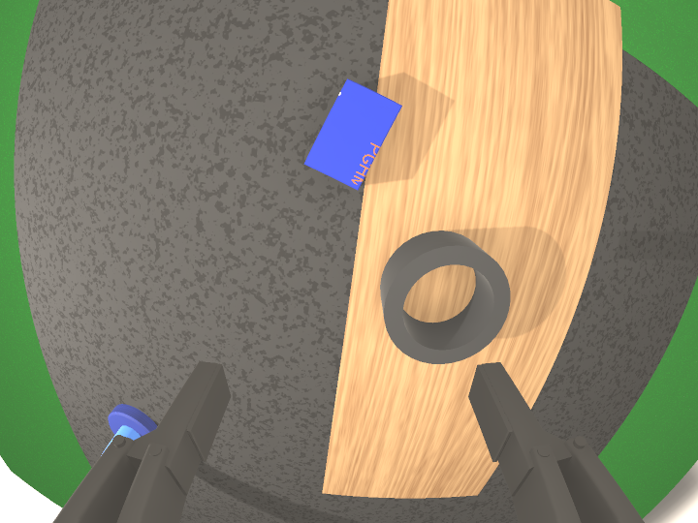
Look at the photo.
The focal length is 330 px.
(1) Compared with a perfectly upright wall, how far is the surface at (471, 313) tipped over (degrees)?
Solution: 0 degrees
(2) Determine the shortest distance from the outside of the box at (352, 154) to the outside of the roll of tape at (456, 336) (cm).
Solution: 6.3 centimeters
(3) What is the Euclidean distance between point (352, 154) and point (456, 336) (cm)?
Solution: 17.7 centimeters
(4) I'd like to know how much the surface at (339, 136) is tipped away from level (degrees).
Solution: 0 degrees
